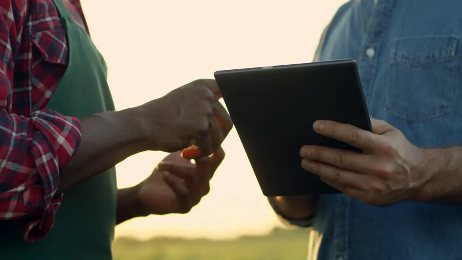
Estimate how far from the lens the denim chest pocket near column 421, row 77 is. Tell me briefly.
Somewhere near 1.25 meters.
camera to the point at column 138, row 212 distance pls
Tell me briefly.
It's roughly 1.41 meters from the lens.
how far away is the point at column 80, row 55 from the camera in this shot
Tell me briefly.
Looks like 1.21 meters.
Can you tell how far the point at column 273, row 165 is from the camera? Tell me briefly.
It's roughly 1.22 meters from the lens.
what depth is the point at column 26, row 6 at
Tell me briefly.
1.09 meters, roughly.
